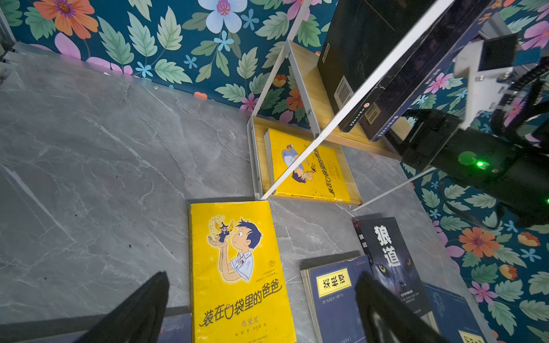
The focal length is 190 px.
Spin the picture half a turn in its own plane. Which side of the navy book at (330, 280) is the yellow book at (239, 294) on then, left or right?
Right.

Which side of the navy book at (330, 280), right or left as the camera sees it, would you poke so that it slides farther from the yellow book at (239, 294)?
Left.

